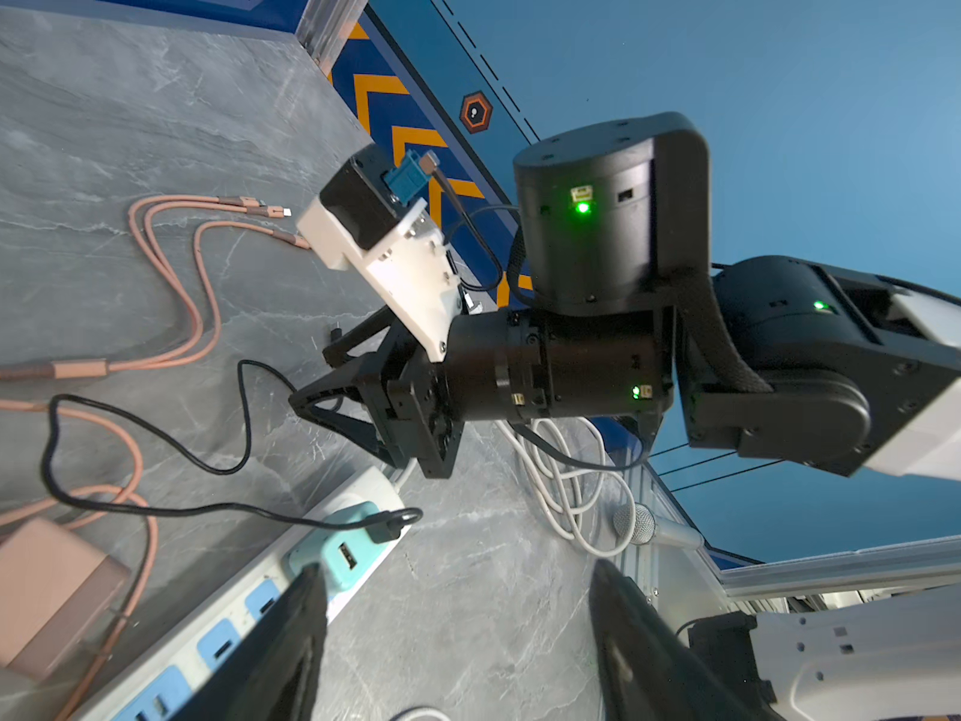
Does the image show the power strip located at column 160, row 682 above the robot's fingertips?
No
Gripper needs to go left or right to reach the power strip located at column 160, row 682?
Left
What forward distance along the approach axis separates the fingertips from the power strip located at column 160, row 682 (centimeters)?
Roughly 3.3 cm
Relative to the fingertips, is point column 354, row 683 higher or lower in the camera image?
Lower
